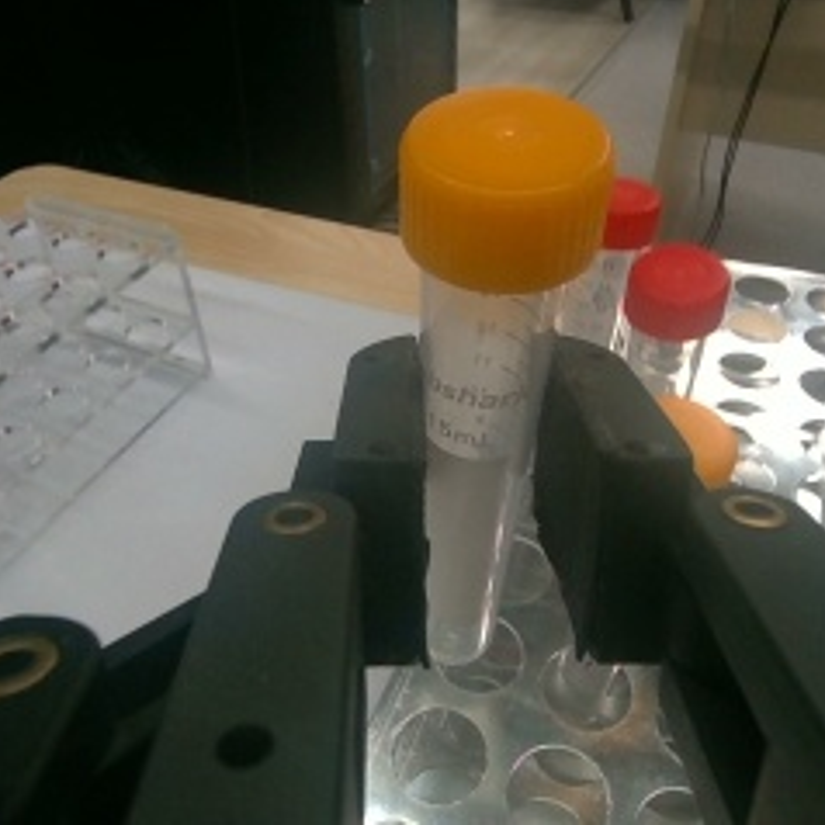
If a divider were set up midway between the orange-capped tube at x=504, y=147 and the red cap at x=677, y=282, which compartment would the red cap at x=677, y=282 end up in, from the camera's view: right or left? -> right
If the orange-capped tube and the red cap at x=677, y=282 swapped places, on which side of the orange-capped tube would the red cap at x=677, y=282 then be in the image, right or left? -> left
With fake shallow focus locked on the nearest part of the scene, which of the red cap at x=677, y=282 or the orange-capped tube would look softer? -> the red cap
